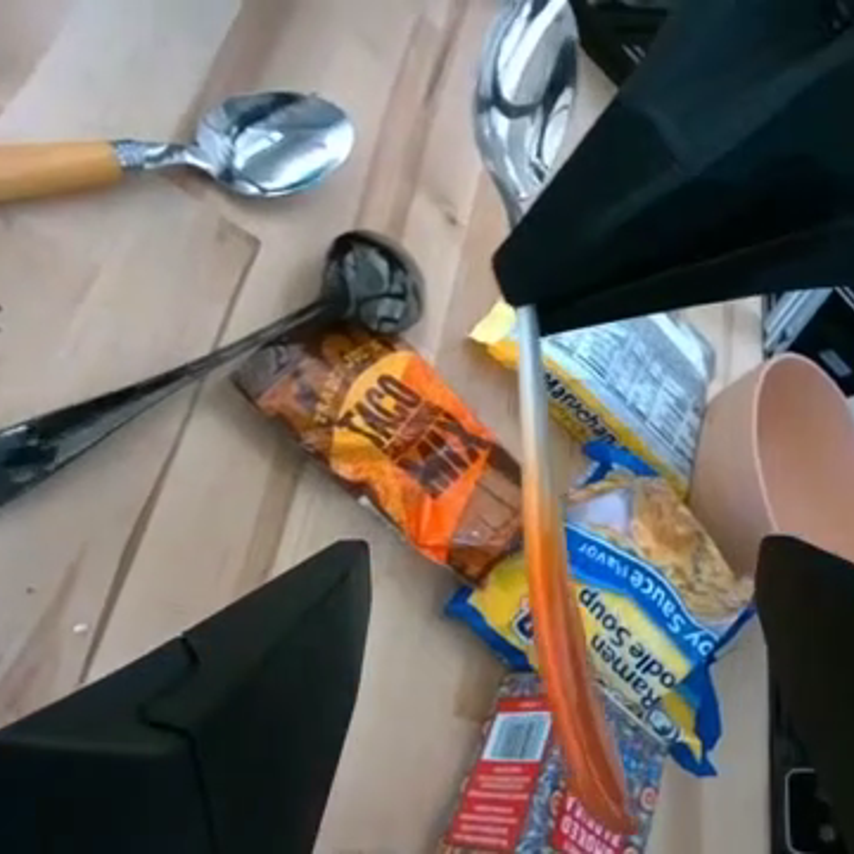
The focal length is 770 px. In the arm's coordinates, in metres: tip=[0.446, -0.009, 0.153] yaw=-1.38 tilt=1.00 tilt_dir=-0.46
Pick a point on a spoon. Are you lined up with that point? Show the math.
Spoon: pixel (13, 459)
Spot straight below the gripper: (145, 657)
Gap right in the picture ≈ -0.046 m
Gap up in the picture ≈ 0.049 m
Picture right, in the arm's axes = (cos(yaw), sin(yaw)) = (cos(-1.38), sin(-1.38)) = (0.190, -0.982)
Picture up, in the arm's axes = (-sin(yaw), cos(yaw)) = (0.982, 0.190)
Move = gap right * picture right + gap up * picture up = -0.046 * (0.190, -0.982) + 0.049 * (0.982, 0.190) = (0.039, 0.054) m
Target = tip + move = (0.446, -0.009) + (0.039, 0.054) = (0.485, 0.045) m
Distance to move = sqrt(0.039^2 + 0.054^2) = 0.067 m
Lined up (within 0.02 m)? 0.067 >= 0.02, so no
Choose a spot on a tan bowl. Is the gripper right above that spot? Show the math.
Tan bowl: pixel (784, 478)
Spot straight below the gripper: (145, 657)
Gap right in the picture ≈ 0.344 m
Gap up in the picture ≈ 0.126 m
Picture right, in the arm's axes = (cos(yaw), sin(yaw)) = (cos(-1.38), sin(-1.38)) = (0.190, -0.982)
Picture up, in the arm's axes = (-sin(yaw), cos(yaw)) = (0.982, 0.190)
Move = gap right * picture right + gap up * picture up = 0.344 * (0.190, -0.982) + 0.126 * (0.982, 0.190) = (0.189, -0.314) m
Target = tip + move = (0.446, -0.009) + (0.189, -0.314) = (0.635, -0.323) m
Distance to move = sqrt(0.189^2 + (-0.314)^2) = 0.366 m
Lined up (within 0.02 m)? 0.366 >= 0.02, so no
